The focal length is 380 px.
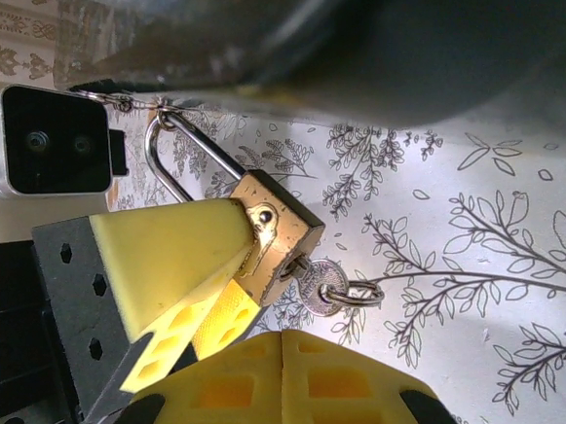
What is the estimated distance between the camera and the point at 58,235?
107 millimetres

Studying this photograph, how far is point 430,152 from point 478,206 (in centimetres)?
2.1

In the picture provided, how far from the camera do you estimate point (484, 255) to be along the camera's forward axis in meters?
0.095

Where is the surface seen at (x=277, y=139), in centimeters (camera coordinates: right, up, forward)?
(-0.3, 3.3, 17.4)

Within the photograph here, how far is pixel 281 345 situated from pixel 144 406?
0.030 meters

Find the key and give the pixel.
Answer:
(320, 286)

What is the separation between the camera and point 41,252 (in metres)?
0.113

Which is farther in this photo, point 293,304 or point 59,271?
point 293,304

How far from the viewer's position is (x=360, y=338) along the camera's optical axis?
130 mm

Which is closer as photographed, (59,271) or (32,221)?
(59,271)

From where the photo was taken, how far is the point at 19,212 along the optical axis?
147 millimetres

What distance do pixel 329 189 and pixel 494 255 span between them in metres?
0.064

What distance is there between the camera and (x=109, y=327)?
0.095 m

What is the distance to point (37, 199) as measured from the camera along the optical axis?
0.151 metres

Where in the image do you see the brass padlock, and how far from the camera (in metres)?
(279, 229), 0.099 metres

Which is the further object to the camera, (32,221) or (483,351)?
(32,221)

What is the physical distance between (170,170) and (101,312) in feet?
0.717

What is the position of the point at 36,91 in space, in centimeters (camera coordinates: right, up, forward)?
(-9.5, 4.6, 14.2)

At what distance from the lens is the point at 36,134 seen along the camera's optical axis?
0.467 feet
